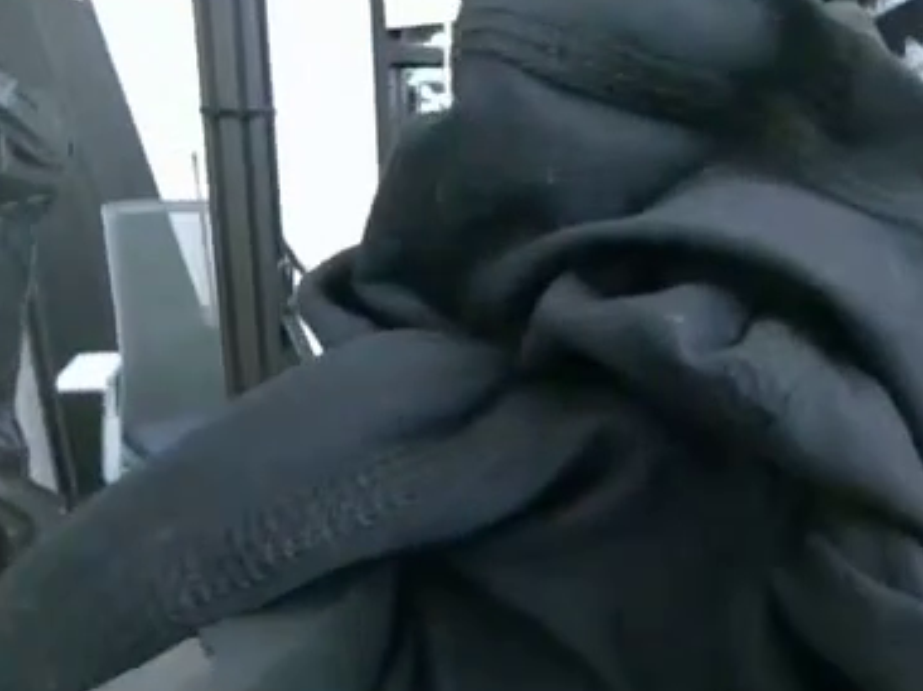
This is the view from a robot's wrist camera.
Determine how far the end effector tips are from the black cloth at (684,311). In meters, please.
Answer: Distance is 0.042 m.
